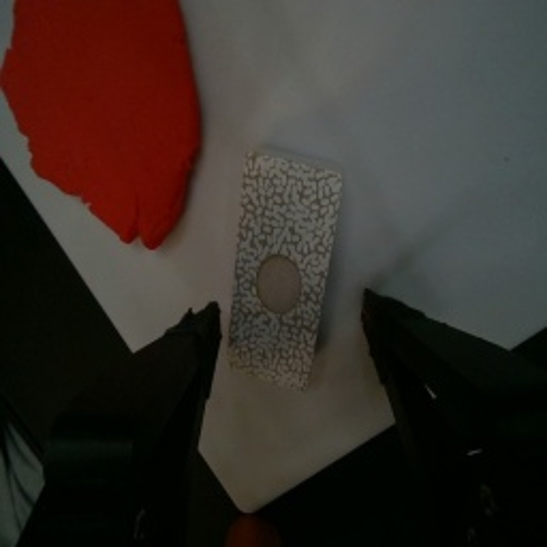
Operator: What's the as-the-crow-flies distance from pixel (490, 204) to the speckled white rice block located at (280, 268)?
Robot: 82 mm
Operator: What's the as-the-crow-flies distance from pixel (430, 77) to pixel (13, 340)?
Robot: 238 mm
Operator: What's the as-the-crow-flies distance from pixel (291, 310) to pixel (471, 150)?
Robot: 82 mm
